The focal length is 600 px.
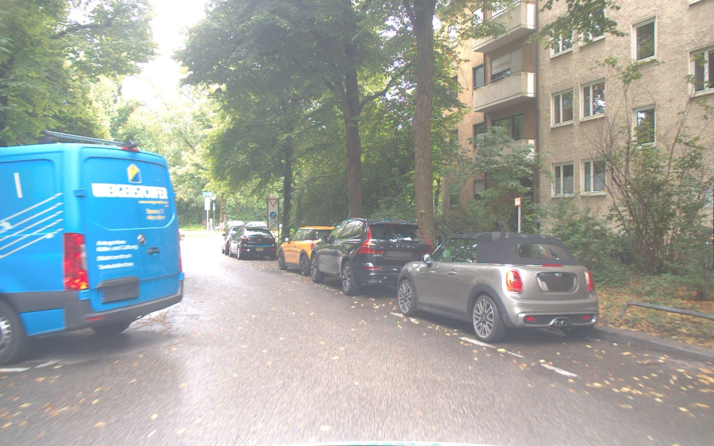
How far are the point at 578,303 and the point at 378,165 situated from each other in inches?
778

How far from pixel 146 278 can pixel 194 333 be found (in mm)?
1334

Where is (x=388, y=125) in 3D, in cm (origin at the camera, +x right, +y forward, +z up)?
(121, 2860, 429)

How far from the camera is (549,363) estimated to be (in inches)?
267

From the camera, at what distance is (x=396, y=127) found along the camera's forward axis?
2912 centimetres

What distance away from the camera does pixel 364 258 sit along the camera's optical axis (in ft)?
41.1

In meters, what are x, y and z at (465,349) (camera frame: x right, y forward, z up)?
(1.29, 7.55, -1.57)

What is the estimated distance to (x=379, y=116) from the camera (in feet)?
85.0

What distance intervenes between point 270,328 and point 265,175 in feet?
84.3

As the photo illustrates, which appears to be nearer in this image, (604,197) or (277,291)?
(277,291)

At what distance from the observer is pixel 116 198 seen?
21.8 ft

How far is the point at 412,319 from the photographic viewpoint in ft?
32.5

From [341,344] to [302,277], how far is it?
378 inches

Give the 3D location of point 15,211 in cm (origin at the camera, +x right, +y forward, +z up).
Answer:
(-370, 639, 8)

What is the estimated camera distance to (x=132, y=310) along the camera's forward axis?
22.0ft

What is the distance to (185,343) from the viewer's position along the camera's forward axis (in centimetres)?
744

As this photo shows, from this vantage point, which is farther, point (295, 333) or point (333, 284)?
point (333, 284)

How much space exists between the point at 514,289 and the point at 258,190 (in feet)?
93.9

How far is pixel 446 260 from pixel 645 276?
5638mm

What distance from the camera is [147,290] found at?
277 inches

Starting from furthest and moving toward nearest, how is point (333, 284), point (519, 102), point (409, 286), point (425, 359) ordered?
point (519, 102) > point (333, 284) > point (409, 286) > point (425, 359)

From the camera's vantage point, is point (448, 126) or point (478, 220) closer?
point (478, 220)

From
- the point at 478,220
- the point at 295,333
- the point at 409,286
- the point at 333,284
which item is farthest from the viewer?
the point at 478,220
